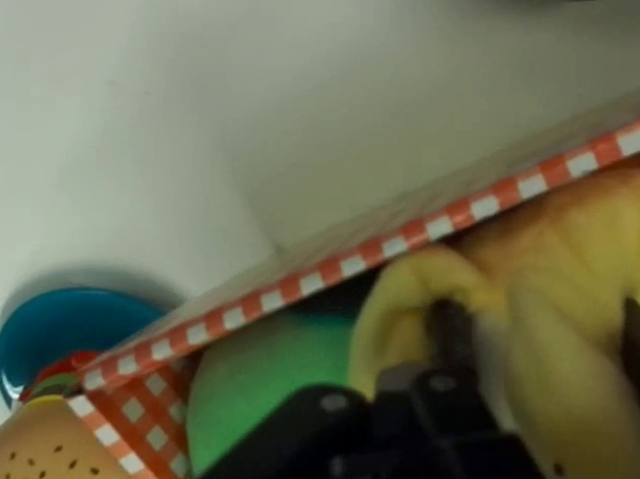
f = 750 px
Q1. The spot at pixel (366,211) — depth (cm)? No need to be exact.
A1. 27 centimetres.

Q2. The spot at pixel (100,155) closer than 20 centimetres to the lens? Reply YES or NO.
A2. NO.

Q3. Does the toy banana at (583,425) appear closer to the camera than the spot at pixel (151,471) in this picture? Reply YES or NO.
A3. YES.

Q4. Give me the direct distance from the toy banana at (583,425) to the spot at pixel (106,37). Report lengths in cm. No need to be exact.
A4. 20 centimetres.

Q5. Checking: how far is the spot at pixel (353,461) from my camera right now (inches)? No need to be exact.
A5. 5 inches.

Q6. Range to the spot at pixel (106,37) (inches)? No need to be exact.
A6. 10 inches.

